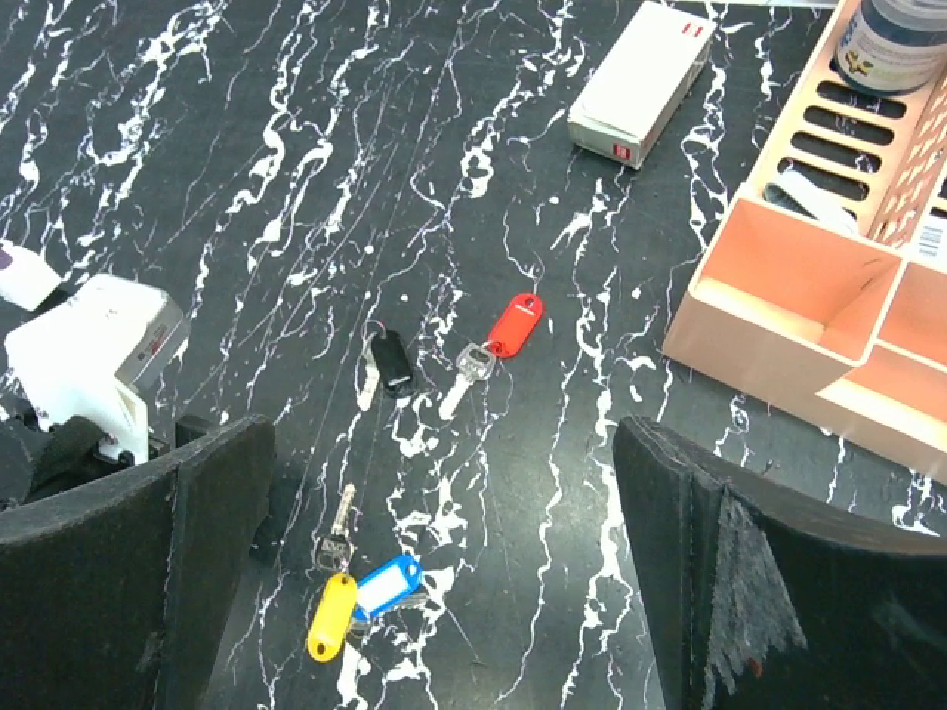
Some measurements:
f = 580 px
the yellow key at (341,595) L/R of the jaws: left
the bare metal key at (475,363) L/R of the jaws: right
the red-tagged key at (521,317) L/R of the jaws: right
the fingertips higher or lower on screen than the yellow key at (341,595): higher
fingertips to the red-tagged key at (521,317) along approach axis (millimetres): 182
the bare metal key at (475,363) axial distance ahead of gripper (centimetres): 15.7
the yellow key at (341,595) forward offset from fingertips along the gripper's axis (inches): 1.1
